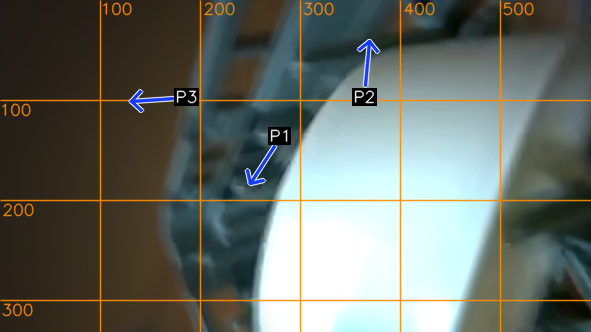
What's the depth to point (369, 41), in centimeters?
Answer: 30.2 cm
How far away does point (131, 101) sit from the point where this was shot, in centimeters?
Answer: 50.9 cm
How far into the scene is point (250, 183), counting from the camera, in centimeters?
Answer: 43.8 cm
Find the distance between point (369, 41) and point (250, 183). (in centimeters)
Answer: 17.4 cm
